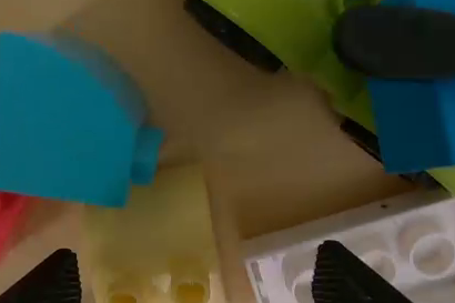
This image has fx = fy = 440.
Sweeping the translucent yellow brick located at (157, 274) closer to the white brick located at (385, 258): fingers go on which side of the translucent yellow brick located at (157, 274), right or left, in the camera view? Left
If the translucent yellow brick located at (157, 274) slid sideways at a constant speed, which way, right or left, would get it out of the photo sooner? Left
